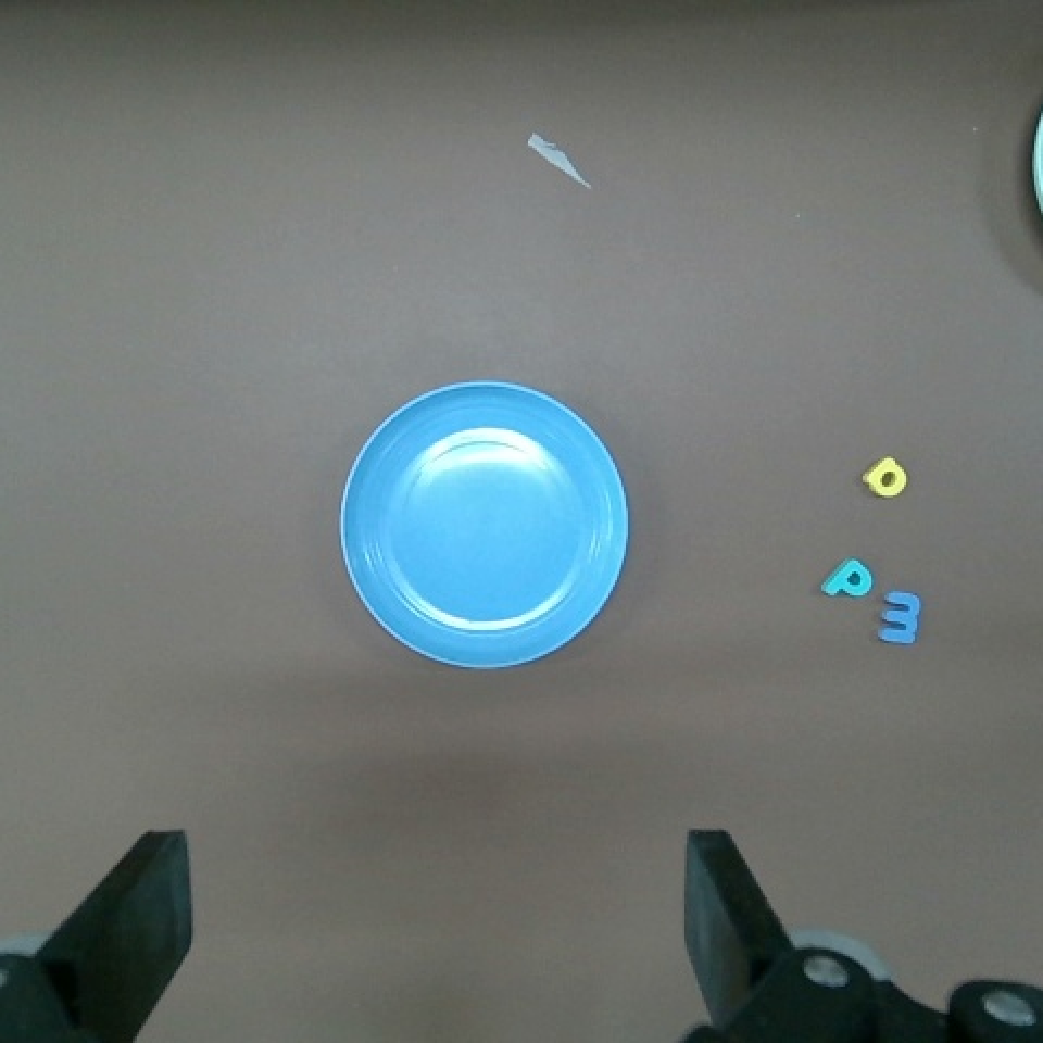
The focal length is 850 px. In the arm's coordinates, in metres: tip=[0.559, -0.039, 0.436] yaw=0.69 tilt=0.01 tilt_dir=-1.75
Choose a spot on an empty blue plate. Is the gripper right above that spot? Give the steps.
Empty blue plate: pixel (483, 526)
Where the gripper would land: (484, 561)
Offset right in the picture ≈ -0.001 m
Offset up in the picture ≈ 0.024 m
Picture right, in the arm's axes = (cos(yaw), sin(yaw)) = (cos(0.69), sin(0.69)) = (0.771, 0.637)
Picture up, in the arm's axes = (-sin(yaw), cos(yaw)) = (-0.637, 0.771)
Move = offset right · picture right + offset up · picture up = -0.001 · (0.771, 0.637) + 0.024 · (-0.637, 0.771) = (-0.016, 0.018) m
New position = tip + move = (0.559, -0.039) + (-0.016, 0.018) = (0.543, -0.021) m
Length of the move = √((-0.016)² + 0.018²) = 0.024 m
Lined up (within 0.02 m)? 0.024 ≥ 0.02, so no
